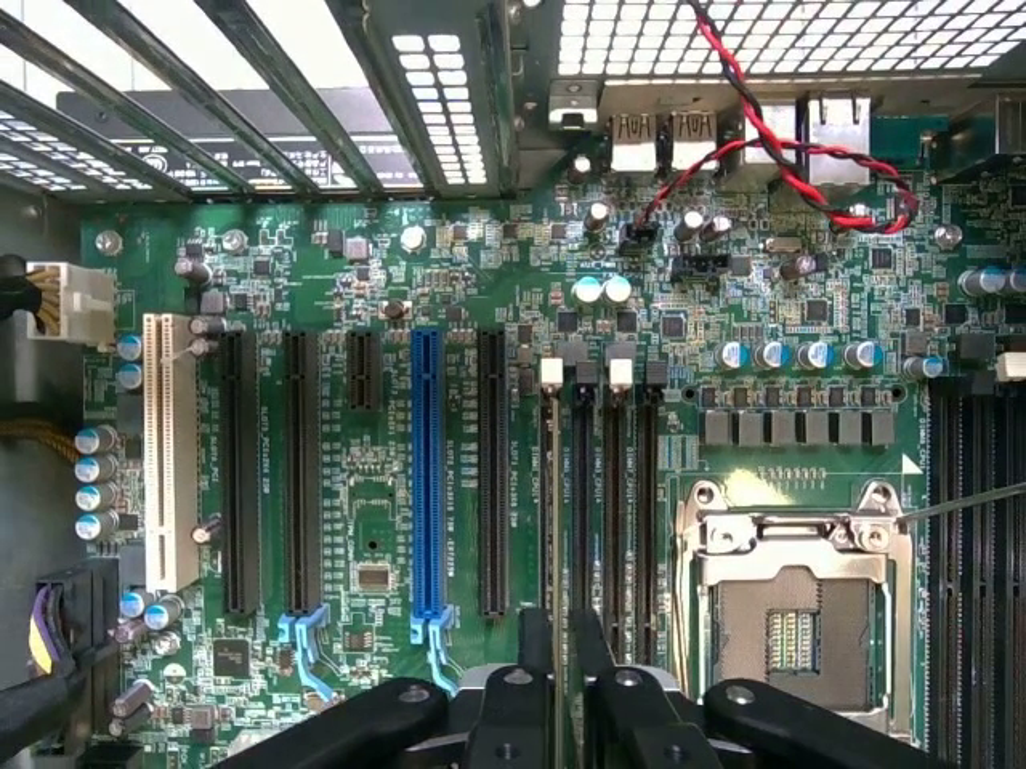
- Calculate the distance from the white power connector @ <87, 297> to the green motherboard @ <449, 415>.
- 4.5 inches
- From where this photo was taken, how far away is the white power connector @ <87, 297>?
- 7.4 inches
